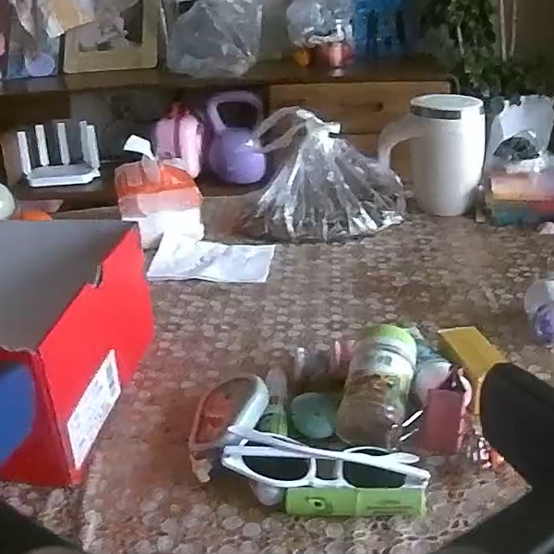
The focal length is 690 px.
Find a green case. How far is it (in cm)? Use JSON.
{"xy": [354, 500], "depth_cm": 36.8}
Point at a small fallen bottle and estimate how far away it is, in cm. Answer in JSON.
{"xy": [549, 311], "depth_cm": 52.2}
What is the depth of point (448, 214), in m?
0.818
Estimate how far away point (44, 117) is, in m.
2.123
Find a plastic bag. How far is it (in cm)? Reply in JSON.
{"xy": [321, 196], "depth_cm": 78.2}
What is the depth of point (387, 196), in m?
0.790
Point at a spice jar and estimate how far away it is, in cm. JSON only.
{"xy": [376, 380], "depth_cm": 42.6}
